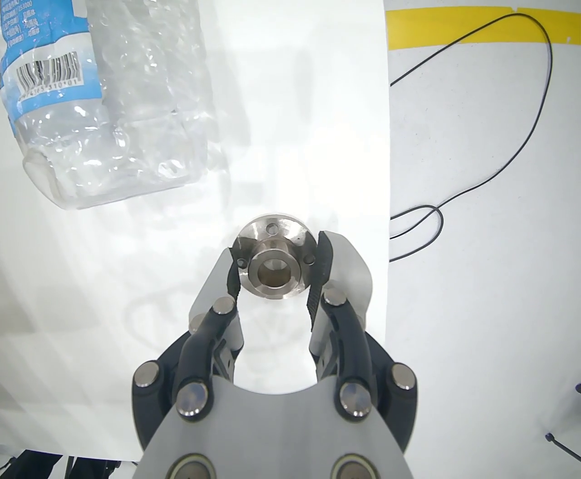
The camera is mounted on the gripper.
Could you figure out which of the surface at (501,287) and the surface at (199,383) is farther away? Answer in a sentence.
=> Comparing the surface at (501,287) with the surface at (199,383), the object at greater depth is the surface at (501,287).
The surface at (71,392) closer than 0.4m to the lens? True or false?
=> True
Checking: how far is the surface at (494,144) from my camera right now? Answer in a sentence.
=> The surface at (494,144) has a depth from the camera of 0.606m.
Which of the surface at (164,334) or the surface at (450,443) is the shorter distance from the camera? Answer in a sentence.
=> Out of the surface at (164,334) and the surface at (450,443), closest to the camera is the surface at (164,334).
